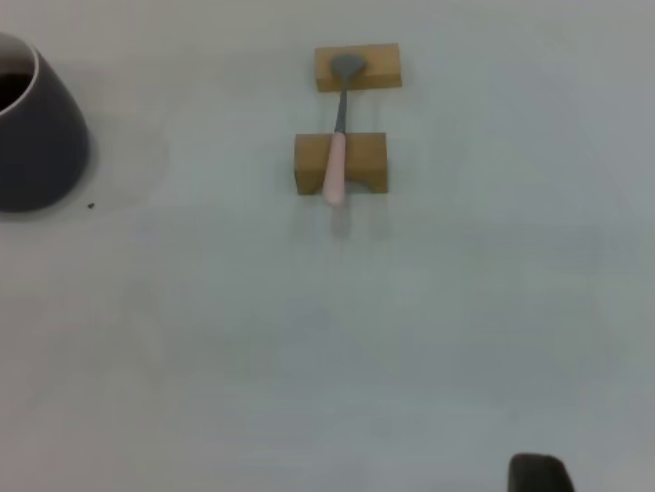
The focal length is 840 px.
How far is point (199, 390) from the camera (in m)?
0.458
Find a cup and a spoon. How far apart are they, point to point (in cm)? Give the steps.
Cup: pixel (15, 137), depth ~ 47.0 cm
Spoon: pixel (336, 152), depth ~ 50.0 cm
Gap across the image ~ 17.5 cm
Depth gap = 50.0 - 47.0 = 3.0 cm
Total distance = sqrt(gap across the image**2 + depth gap**2) = sqrt(17.5**2 + 3.0**2) = 17.8 cm
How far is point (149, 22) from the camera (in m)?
0.589
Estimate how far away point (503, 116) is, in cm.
54.7
